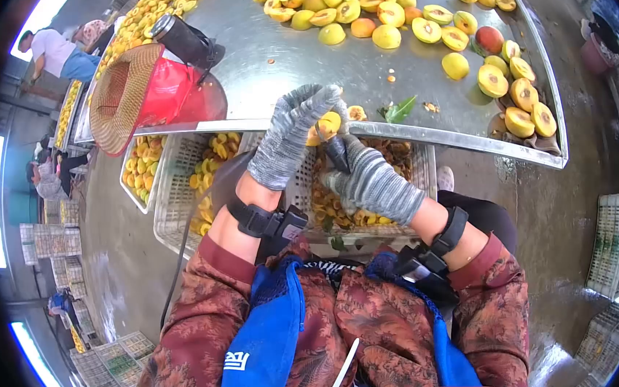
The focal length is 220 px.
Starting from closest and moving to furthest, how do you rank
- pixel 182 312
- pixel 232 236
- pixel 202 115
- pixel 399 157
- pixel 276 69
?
pixel 182 312 < pixel 232 236 < pixel 276 69 < pixel 202 115 < pixel 399 157

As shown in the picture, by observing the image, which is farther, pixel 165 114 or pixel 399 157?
pixel 399 157

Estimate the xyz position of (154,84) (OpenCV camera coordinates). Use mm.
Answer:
(-371, -249, 385)

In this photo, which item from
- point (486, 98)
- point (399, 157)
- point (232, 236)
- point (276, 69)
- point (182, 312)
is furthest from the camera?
point (399, 157)

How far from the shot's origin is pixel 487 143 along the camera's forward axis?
258 millimetres

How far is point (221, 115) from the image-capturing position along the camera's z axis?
1.496 ft

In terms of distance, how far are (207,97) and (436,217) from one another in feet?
1.772

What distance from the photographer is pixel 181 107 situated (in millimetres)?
505

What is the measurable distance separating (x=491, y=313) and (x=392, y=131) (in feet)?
0.934

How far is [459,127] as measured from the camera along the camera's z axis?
0.315 metres

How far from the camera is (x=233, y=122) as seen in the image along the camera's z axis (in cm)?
40.9

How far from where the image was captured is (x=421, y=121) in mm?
338

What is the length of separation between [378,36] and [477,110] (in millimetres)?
235

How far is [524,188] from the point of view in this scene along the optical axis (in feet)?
1.708

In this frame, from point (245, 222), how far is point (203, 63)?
51.6 centimetres

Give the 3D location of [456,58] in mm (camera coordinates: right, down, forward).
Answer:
(270, -252, 293)

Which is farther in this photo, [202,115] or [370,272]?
[202,115]

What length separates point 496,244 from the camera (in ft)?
0.660

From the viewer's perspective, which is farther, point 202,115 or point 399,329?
point 202,115

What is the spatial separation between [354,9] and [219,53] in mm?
361

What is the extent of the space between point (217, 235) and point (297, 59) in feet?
1.250

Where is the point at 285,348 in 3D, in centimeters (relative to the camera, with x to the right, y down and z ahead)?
(-2.1, 12.2, 14.6)

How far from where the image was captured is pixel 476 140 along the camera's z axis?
10.45 inches
